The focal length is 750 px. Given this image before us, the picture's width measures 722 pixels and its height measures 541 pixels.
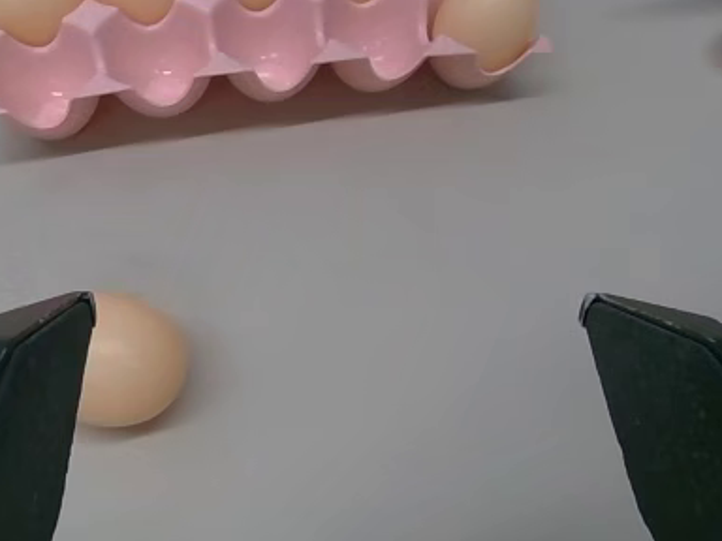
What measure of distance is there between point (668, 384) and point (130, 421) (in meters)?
0.149

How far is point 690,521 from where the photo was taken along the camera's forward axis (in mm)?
83

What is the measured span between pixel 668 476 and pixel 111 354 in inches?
5.56

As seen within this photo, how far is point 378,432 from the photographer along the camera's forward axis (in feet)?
0.720

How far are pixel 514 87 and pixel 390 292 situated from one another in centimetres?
12.9

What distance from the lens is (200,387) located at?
220 mm

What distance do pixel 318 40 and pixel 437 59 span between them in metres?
0.048

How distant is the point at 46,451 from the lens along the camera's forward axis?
77mm

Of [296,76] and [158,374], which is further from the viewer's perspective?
[296,76]

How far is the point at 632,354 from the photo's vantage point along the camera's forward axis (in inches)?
3.77

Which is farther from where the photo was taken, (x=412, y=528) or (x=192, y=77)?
(x=192, y=77)

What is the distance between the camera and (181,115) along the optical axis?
0.968 feet

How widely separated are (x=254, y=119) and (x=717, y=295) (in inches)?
7.16

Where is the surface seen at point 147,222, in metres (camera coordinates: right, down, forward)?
(-0.076, -0.017, 0.257)

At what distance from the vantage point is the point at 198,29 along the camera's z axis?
282 millimetres

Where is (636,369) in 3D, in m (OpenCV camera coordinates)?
(0.034, 0.012, 0.095)

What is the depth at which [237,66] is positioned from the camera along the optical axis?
0.865ft

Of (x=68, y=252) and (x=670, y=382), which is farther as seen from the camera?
(x=68, y=252)

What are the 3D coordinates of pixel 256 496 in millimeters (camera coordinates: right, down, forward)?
(-29, 63, 202)

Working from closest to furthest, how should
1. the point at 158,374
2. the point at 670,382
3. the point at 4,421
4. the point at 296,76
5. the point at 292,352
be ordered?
the point at 4,421 → the point at 670,382 → the point at 158,374 → the point at 292,352 → the point at 296,76

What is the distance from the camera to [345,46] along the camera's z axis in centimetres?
27.6

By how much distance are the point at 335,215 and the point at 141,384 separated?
0.346 feet

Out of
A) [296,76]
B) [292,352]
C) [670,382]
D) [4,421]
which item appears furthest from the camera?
[296,76]
